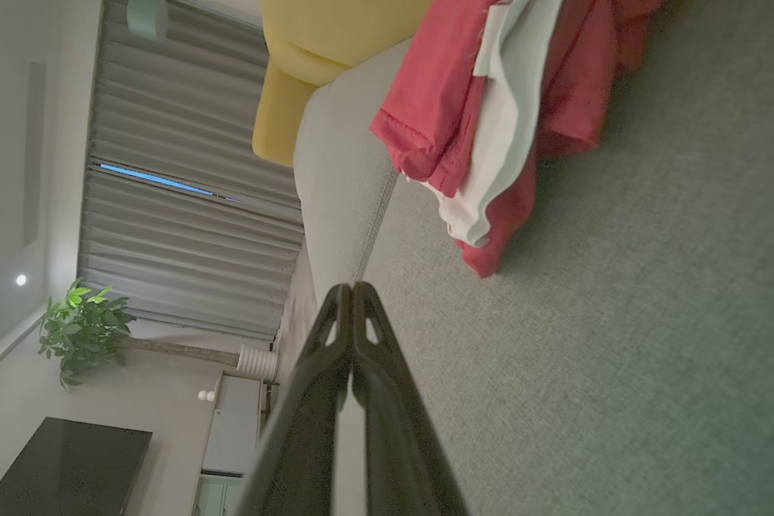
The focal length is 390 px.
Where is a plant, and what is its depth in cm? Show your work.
Pixel: (84, 328)
Edge pixels: (72, 385), (95, 295)
Apparent span = sqrt((95 - 72)^2 + (385 - 295)^2) = 93 px
Real span: about 71.9 cm
Depth = focal length * real span / apparent span = 390 * 71.9 / 93 = 301.5 cm
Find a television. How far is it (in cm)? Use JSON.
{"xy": [74, 470], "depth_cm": 228.5}
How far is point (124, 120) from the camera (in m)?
3.285
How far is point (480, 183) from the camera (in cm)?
16.5
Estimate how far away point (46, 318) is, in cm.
303.8
